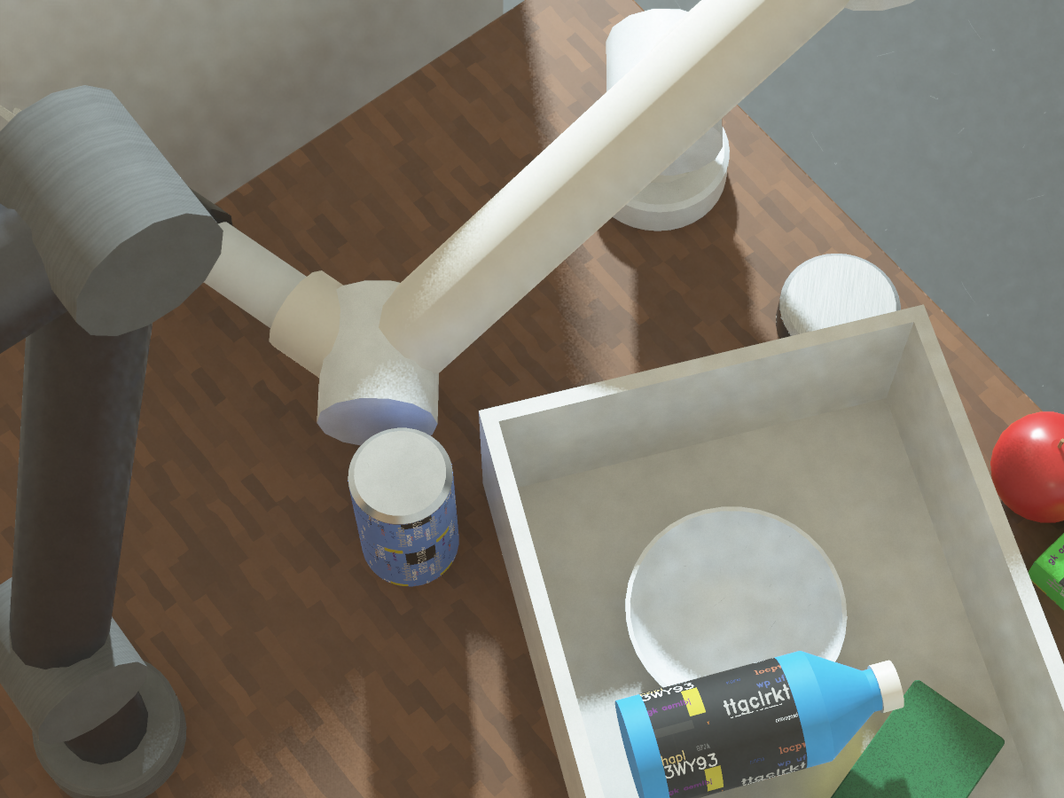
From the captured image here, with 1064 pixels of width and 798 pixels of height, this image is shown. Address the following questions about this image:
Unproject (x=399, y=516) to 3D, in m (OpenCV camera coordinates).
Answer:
(-0.082, 0.073, 1.279)

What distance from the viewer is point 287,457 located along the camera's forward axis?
4.687ft

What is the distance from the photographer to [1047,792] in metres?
1.294

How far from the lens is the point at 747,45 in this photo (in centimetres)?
125.5

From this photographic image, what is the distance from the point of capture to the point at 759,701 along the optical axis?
1.232 m

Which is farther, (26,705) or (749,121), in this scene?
(749,121)

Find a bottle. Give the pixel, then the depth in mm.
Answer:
[749, 723], 1228 mm

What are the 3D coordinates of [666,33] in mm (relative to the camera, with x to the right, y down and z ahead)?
(91, -248, 1393)

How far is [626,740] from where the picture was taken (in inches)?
49.53

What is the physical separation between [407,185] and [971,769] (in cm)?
58.3

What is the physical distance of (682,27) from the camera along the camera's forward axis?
127.7 cm

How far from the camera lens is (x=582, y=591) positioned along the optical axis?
1.383 metres

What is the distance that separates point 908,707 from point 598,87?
0.533m

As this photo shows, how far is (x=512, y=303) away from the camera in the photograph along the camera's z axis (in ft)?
4.396

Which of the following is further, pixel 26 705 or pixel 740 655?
pixel 740 655

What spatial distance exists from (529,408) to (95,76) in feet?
1.513

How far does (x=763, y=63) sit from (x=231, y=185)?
0.648 m

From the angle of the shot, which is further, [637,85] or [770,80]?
[770,80]

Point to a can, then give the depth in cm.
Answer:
[404, 506], 128.1 cm
